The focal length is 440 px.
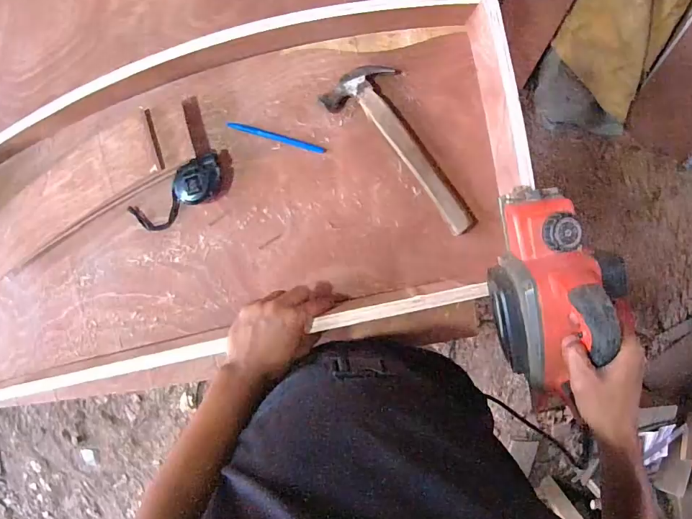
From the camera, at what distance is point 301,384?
40.6cm

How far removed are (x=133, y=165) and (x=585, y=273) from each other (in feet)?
1.82

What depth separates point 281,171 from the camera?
0.58 m

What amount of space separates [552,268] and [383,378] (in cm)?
20.6

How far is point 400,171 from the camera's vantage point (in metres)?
0.57

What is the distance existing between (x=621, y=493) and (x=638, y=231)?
1.53 m

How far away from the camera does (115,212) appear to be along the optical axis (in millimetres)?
585

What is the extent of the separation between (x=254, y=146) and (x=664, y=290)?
1741mm

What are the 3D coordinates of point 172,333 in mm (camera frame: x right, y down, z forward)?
(-259, 101, 612)

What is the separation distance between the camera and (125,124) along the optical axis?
52.4 cm

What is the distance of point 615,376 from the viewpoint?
335mm

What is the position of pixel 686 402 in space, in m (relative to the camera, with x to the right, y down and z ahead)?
(1.369, 0.541, 1.328)

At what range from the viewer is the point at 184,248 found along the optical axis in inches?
23.45

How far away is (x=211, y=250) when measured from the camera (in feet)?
1.96

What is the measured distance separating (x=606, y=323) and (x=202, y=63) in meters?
0.56

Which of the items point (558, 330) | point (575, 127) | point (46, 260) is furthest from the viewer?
point (575, 127)

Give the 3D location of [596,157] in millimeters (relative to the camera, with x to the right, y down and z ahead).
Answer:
(897, -410, 1415)

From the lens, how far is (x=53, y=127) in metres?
0.54

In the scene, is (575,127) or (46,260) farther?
(575,127)

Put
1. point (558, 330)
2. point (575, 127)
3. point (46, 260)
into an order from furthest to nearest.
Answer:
point (575, 127), point (46, 260), point (558, 330)

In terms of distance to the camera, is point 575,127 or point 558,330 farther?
point 575,127

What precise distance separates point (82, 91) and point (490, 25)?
1.733 feet
